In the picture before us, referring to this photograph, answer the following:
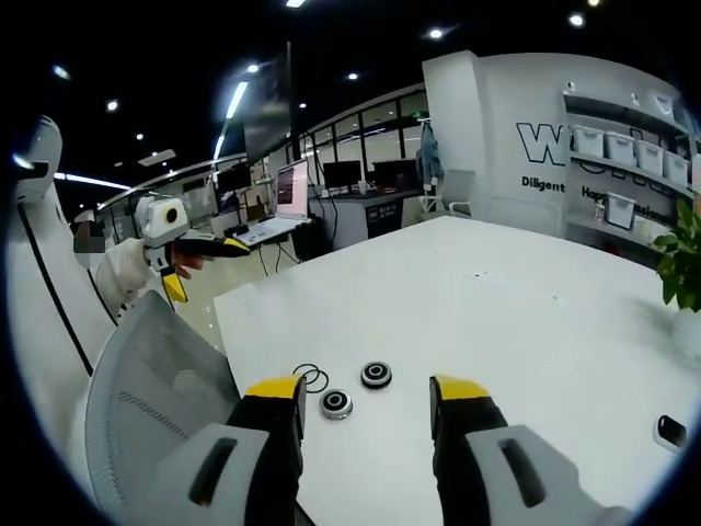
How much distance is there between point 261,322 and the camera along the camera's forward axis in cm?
47.0

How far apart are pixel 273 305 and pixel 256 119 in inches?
31.20

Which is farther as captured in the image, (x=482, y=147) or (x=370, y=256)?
(x=482, y=147)

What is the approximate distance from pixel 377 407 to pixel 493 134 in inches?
109.39

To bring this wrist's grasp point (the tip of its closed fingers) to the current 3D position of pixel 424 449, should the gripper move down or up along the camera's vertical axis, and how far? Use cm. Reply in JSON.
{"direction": "down", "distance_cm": 14.3}

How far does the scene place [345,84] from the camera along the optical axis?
317.2 cm

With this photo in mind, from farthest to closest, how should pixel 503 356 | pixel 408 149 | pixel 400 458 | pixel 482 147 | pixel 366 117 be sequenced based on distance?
pixel 366 117 > pixel 408 149 > pixel 482 147 > pixel 503 356 > pixel 400 458

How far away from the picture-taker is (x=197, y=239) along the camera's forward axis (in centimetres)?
30.3

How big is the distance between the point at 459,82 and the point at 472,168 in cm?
105.2

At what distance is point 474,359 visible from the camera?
1.019 feet

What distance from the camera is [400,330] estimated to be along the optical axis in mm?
407

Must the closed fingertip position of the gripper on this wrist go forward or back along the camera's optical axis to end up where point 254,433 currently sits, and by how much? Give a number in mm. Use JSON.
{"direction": "back", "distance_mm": 70}

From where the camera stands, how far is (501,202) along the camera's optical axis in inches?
40.76

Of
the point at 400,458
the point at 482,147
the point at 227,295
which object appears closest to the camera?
the point at 400,458

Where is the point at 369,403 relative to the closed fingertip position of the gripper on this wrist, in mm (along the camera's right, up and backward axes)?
(6, -118, -146)

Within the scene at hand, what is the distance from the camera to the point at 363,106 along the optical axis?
3.506m

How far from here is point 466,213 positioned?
2.144 meters

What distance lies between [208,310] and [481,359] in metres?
2.519

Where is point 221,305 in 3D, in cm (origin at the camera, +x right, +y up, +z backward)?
(-39.0, -10.1, -55.6)

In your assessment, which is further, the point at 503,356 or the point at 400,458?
the point at 503,356

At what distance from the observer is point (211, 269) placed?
125.18 inches

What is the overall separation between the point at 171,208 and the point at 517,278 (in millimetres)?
748

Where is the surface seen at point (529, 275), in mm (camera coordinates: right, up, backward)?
(458, -18, -514)

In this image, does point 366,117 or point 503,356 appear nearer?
point 503,356

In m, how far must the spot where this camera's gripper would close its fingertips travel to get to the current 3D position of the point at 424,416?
0.184

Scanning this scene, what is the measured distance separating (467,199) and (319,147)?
4.284 metres

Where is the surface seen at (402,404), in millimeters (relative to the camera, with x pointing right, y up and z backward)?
(53, -178, -262)
